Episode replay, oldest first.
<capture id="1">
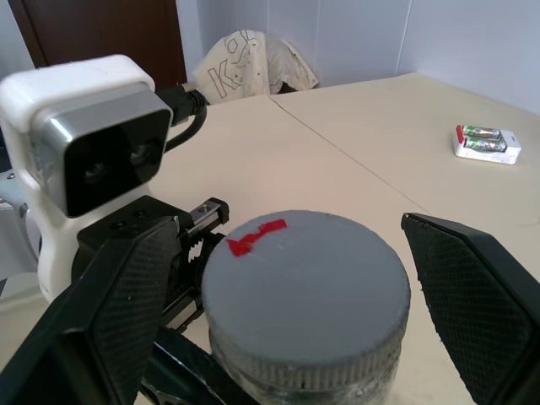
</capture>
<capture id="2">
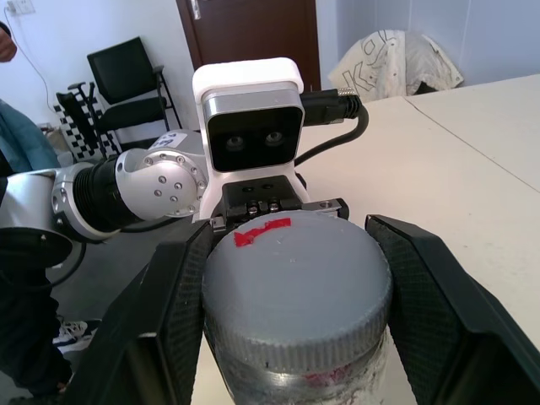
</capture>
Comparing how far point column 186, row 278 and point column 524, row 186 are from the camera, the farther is point column 524, row 186.
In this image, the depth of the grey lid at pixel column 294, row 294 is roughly 0.073 metres.
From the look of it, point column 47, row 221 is 0.259 metres from the camera.
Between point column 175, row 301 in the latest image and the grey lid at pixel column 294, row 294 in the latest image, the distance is 0.026 metres.
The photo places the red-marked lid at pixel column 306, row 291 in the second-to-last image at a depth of 0.071 metres.
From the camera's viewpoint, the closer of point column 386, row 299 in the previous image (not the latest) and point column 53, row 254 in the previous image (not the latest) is point column 386, row 299 in the previous image (not the latest).
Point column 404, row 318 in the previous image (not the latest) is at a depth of 0.072 metres.
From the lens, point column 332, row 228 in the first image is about 0.084 metres away.
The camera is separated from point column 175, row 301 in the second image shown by 0.064 metres.
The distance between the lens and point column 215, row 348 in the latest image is 0.079 metres.
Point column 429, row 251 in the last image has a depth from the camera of 0.072 metres.
